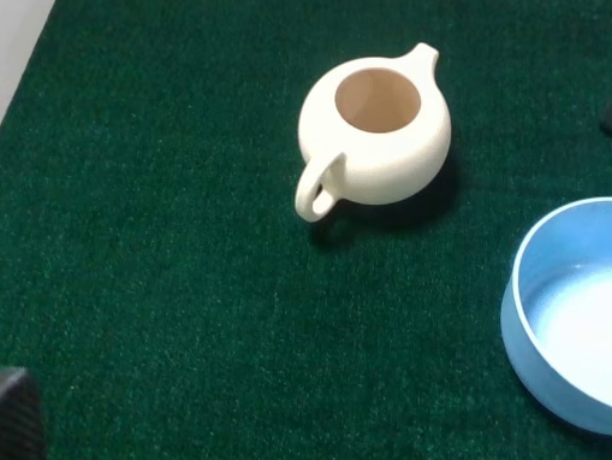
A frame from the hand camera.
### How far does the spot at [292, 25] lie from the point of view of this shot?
Estimated at 52.2 cm.

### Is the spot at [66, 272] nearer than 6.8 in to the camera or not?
No

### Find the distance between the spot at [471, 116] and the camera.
Looks like 46.2 cm.

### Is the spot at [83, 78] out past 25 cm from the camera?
Yes

